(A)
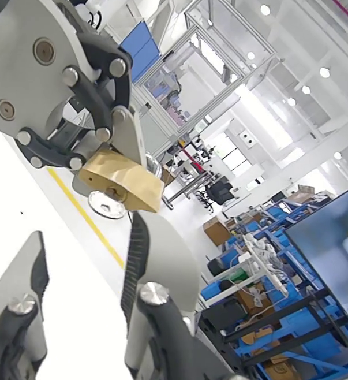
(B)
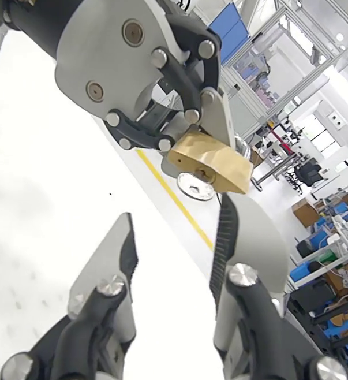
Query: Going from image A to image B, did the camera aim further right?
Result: no
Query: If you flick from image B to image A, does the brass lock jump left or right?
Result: left
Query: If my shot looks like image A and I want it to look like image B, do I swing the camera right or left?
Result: left
